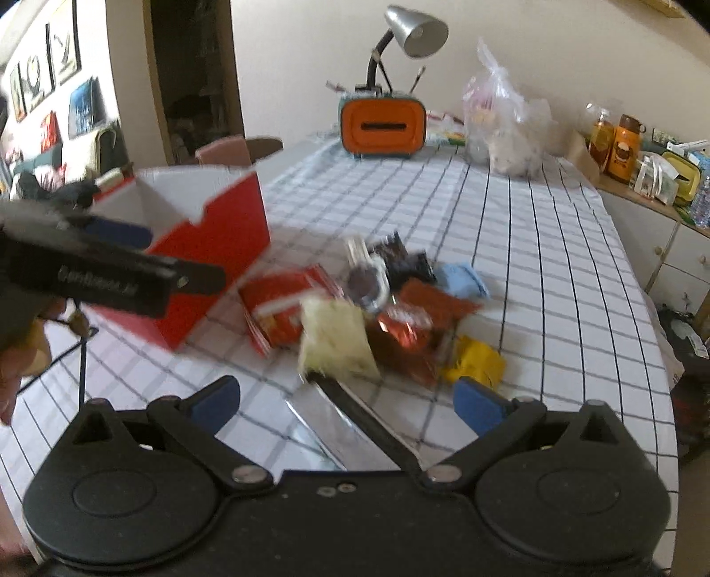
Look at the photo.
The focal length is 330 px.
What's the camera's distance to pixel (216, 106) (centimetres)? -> 262.6
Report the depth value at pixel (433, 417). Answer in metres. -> 0.244
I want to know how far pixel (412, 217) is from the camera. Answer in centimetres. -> 48.3
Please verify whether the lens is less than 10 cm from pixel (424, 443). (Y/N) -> N.
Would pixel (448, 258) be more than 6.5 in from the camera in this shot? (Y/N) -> Y.
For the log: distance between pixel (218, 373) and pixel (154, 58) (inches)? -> 91.3
